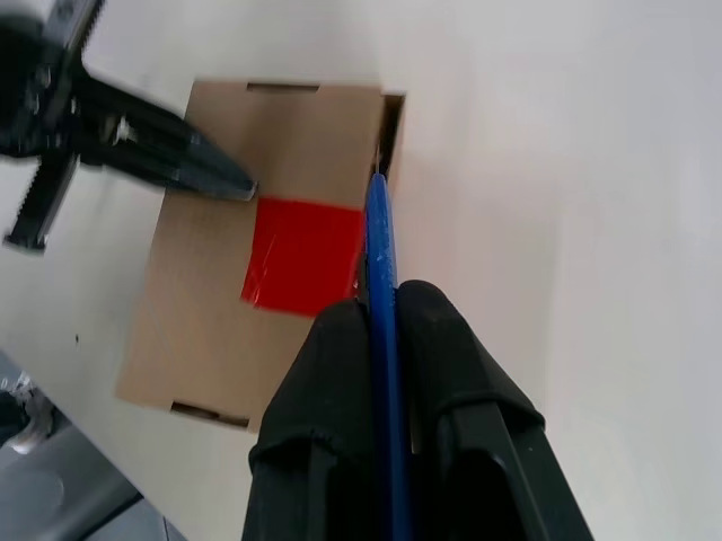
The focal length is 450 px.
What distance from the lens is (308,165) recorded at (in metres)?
0.180

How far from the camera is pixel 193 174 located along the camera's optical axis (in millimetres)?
165

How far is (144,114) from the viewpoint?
16.4 cm

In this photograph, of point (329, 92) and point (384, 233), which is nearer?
point (384, 233)

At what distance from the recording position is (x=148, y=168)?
6.44 inches

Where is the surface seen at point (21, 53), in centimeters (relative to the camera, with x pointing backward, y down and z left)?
(-15.0, -7.0, 10.9)

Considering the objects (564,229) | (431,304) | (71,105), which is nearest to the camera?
(431,304)

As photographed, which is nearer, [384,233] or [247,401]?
[384,233]

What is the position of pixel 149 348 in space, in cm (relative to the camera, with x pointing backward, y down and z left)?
(-18.0, 3.4, 8.0)

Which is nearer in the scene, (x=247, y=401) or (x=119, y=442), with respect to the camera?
(x=247, y=401)

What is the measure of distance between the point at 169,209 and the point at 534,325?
17.3cm

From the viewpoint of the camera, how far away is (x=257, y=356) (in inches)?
6.80

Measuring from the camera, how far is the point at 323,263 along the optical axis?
170mm

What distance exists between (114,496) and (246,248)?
0.354 meters

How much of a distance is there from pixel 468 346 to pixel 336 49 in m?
0.246

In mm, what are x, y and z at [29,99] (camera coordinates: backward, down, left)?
(-152, -56, 108)

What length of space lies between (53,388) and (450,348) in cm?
26.9

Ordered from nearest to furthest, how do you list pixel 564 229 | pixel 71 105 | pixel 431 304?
pixel 431 304, pixel 71 105, pixel 564 229

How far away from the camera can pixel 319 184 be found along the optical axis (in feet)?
0.582

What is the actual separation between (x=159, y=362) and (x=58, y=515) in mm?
297

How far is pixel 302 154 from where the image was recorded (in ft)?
0.597

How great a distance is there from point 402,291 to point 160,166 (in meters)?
0.118

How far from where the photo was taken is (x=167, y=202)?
0.619 ft
